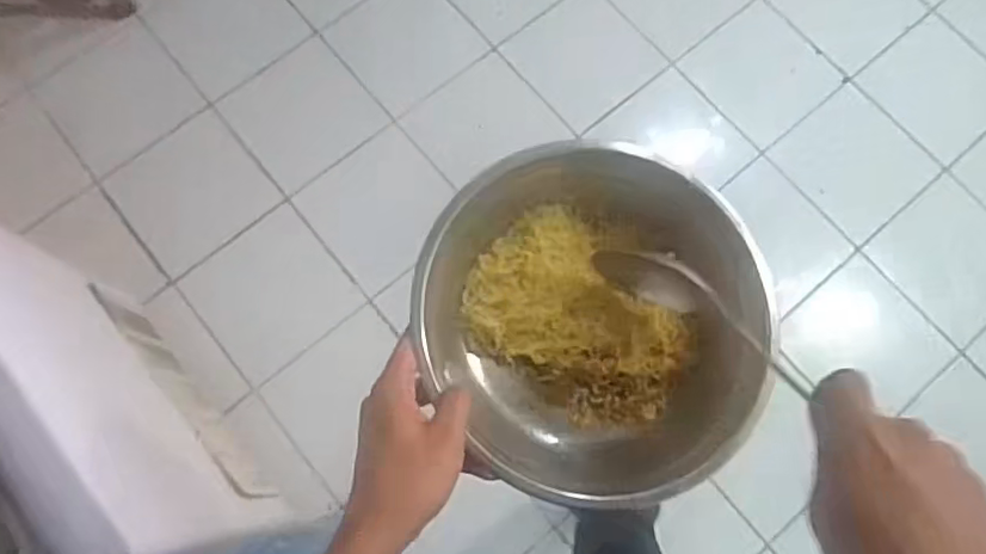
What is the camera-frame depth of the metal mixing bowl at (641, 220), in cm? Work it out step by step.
Opposite edges: (583, 138), (583, 510)
Real span across the line of sight ≈ 28.3 cm
Span in the image = 510 - 138 = 372 px
Focal length ≈ 720 px
Distance = focal length * real span / span in the image = 720 * 28.3 / 372 = 54.8 cm
